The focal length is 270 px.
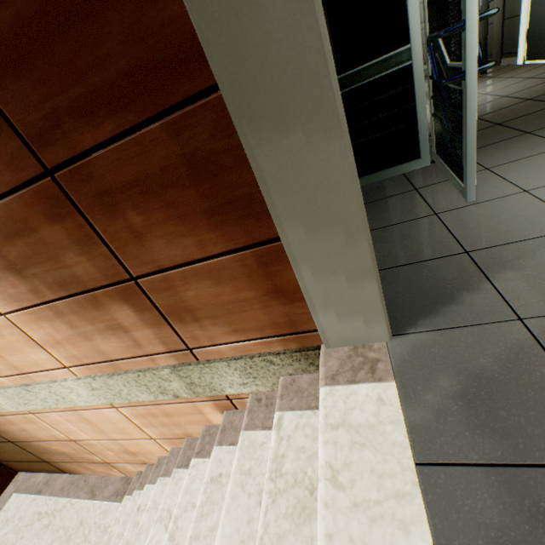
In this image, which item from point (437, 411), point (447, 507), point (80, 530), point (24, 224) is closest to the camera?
point (447, 507)

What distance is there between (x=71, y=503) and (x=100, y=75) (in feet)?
14.1

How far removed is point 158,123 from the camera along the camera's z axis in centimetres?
84

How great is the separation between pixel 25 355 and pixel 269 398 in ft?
5.45

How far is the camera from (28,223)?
1.15m

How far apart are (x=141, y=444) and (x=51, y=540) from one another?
1.70 meters

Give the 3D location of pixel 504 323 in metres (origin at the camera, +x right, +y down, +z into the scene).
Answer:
(0.91, 0.20, 1.07)

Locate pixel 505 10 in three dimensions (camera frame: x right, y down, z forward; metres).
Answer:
(3.86, -4.34, 4.52)

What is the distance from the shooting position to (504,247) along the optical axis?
1.39m

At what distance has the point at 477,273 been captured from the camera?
1315 mm

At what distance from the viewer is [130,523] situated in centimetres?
217

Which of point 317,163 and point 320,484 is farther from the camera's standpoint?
point 320,484

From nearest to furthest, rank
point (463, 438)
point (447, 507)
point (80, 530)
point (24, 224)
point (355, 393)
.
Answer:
point (447, 507) < point (463, 438) < point (355, 393) < point (24, 224) < point (80, 530)

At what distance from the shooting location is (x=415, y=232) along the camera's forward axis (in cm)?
178

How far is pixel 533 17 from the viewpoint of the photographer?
3.96 metres

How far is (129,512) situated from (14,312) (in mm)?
2086

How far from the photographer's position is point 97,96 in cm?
82

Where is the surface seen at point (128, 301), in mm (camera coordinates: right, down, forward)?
(-715, 146, 1350)

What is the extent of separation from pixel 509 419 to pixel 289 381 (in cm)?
88

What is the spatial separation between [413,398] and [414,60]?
2.49 m

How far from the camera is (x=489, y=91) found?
3818 mm

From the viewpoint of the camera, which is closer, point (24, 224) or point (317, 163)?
point (317, 163)

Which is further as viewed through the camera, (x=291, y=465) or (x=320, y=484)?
(x=291, y=465)
